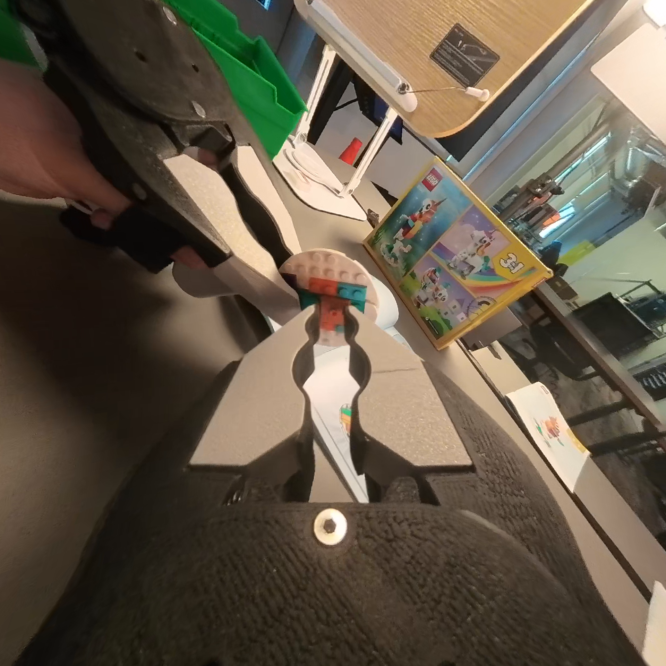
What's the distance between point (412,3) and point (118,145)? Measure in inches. 17.4in
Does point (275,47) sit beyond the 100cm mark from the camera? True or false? true
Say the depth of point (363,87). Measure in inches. 49.4in
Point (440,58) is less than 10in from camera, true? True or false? false
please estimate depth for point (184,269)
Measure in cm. 14.9cm
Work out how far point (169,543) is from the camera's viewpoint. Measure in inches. 1.9in
